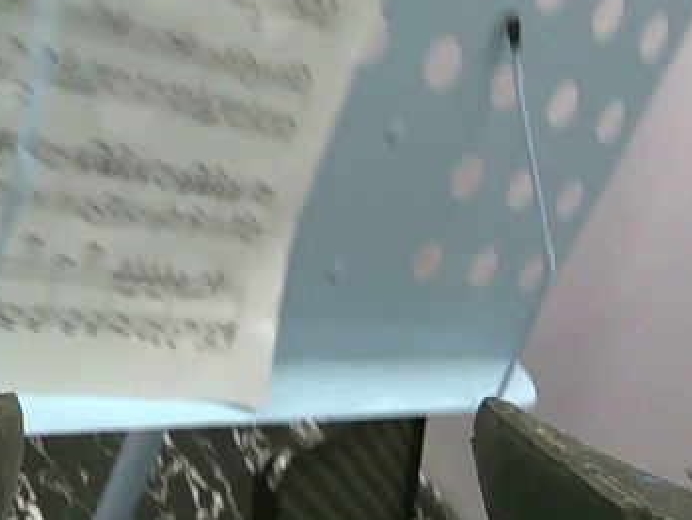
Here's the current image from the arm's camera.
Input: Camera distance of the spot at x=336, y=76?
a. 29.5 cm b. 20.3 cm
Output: a. 29.5 cm
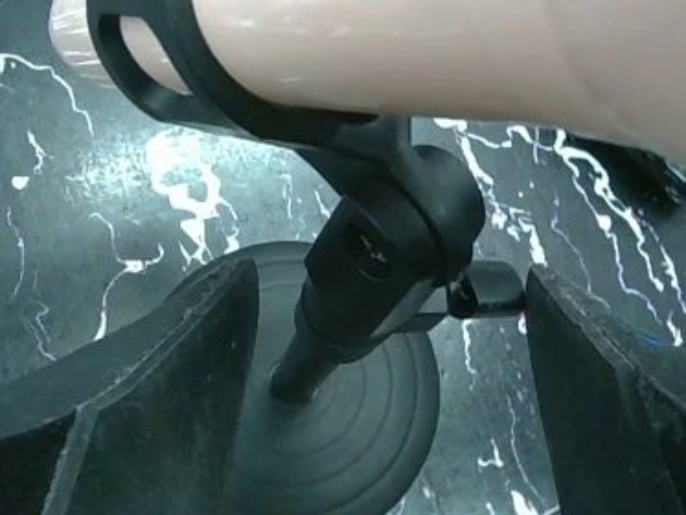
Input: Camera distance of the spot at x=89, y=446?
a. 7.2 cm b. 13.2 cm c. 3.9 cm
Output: a. 7.2 cm
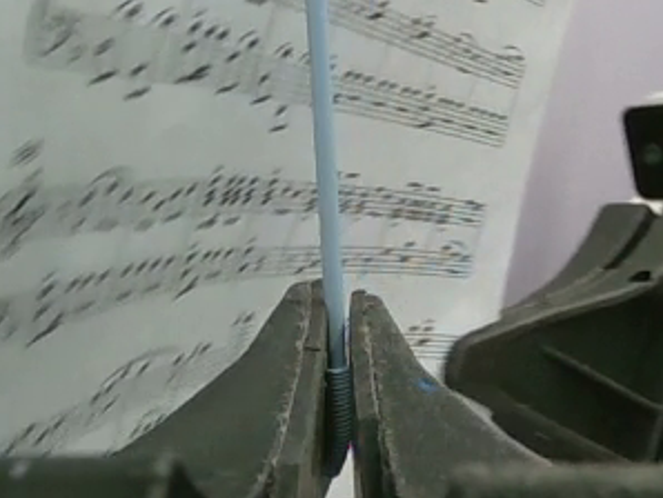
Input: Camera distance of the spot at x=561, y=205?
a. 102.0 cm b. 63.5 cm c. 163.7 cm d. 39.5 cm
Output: b. 63.5 cm
